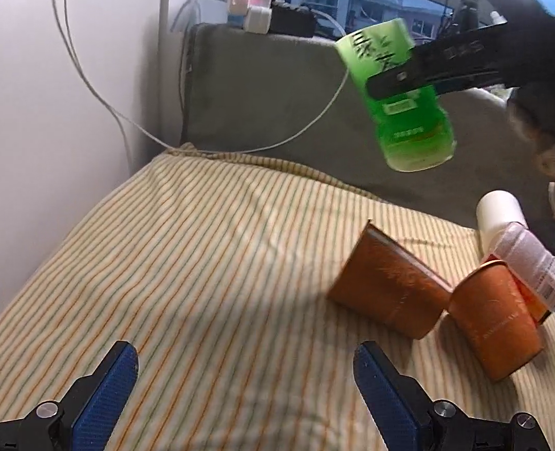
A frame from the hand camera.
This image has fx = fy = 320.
Query: Judging from the image, how far is point (270, 286) from point (387, 273)?
[A] 96 millimetres
[B] 187 millimetres
[C] 134 millimetres
[D] 68 millimetres
Result: A
Query: Point (260, 152) is how far from the camera?
[A] 476 millimetres
[B] 225 millimetres
Result: A
Query: Quick one: point (287, 53) or point (335, 395), which is farther out from the camera?
[A] point (335, 395)
[B] point (287, 53)
Result: B
Query: Give the depth of point (270, 286) relative to the camera.
[A] 139 millimetres
[B] 255 millimetres
Result: B
